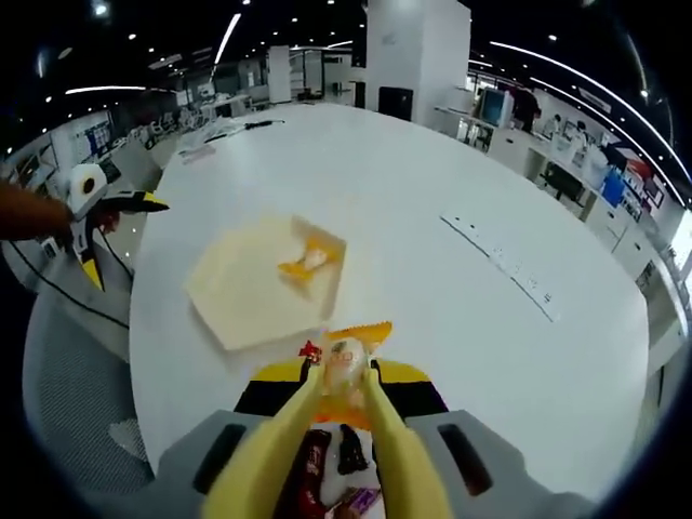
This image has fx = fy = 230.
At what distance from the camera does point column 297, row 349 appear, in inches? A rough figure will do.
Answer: 9in
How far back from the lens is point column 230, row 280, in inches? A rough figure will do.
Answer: 11in
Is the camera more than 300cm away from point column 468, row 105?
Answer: No
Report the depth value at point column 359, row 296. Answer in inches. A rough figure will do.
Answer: 11in
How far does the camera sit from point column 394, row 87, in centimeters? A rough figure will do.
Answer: 229cm
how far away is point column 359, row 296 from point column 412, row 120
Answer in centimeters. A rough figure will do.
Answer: 284cm
